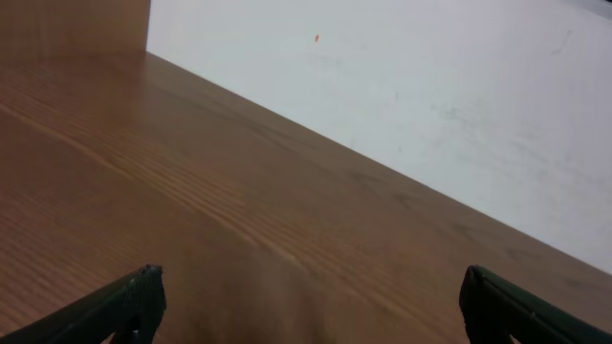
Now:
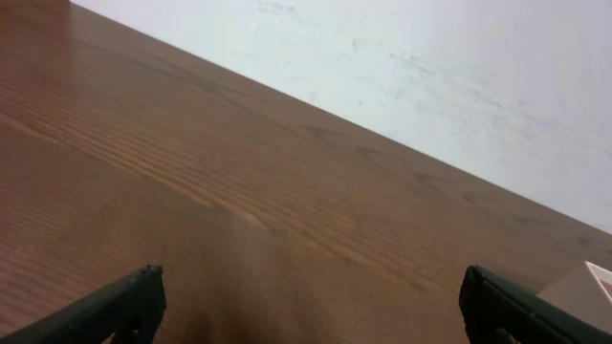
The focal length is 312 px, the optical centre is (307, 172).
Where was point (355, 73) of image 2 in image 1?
[396, 122]
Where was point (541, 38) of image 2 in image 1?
[590, 96]
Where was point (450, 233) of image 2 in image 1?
hidden
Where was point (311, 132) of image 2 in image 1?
[351, 176]
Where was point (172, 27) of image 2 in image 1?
[229, 74]
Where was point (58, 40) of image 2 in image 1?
[135, 85]
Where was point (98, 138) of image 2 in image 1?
[161, 173]
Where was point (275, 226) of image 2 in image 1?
[315, 269]
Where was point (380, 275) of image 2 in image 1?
[417, 329]
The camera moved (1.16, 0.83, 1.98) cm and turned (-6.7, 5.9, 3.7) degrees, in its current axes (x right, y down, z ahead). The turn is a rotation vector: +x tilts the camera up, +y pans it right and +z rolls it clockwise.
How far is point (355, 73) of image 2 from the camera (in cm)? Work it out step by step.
Match in image 1: (396, 122)
Lens distortion: small
Without the rotation = (396, 122) rotated by (6.7, -5.9, -3.7) degrees = (359, 81)
Shift in y = 81 - 73 = 8 px, too small to triangulate
Depth by eye: about 55.8 cm
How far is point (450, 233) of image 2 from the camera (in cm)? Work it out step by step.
Match in image 1: hidden, so can't triangulate
Depth by eye: about 43.0 cm
